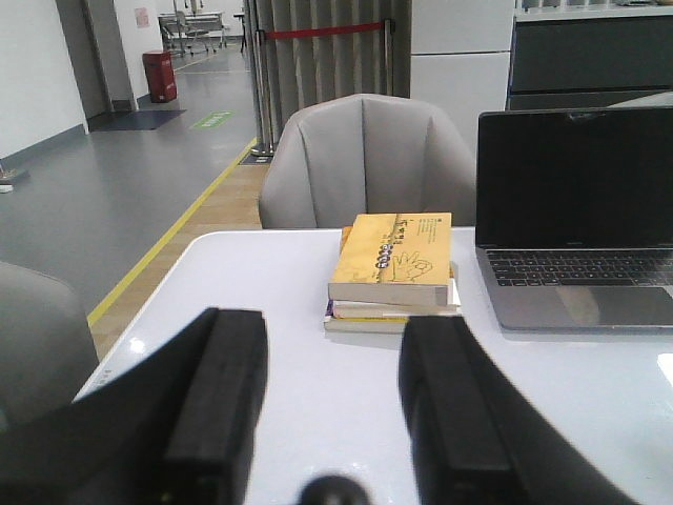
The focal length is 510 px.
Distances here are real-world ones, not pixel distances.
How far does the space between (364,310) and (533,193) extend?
336 mm

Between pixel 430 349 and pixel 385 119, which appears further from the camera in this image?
pixel 385 119

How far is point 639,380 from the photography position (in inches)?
21.32

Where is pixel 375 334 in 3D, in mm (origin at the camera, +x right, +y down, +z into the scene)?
(48, 130, 639)

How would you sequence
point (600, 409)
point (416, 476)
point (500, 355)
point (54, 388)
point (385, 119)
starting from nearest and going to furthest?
point (416, 476) < point (600, 409) < point (500, 355) < point (54, 388) < point (385, 119)

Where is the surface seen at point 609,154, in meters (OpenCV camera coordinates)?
(0.393, -0.108, 0.752)

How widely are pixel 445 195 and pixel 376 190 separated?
0.163 metres

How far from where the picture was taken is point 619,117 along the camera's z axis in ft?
2.418

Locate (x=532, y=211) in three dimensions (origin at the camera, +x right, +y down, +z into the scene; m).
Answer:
(0.296, -0.026, 0.787)

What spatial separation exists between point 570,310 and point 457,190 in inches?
18.36

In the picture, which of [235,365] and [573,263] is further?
[573,263]

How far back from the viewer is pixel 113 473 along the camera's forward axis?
6.5cm

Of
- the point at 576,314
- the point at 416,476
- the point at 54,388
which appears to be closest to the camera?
the point at 416,476

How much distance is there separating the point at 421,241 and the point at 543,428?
63.5 cm

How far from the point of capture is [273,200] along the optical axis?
3.489ft

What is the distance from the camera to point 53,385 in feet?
2.434

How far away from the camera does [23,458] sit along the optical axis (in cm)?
6.4

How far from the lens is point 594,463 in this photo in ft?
1.490

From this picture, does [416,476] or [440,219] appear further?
[440,219]

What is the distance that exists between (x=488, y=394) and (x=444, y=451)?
0.051ft

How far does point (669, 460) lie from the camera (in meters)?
0.451

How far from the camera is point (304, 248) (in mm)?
857

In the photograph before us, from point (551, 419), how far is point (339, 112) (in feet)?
2.671
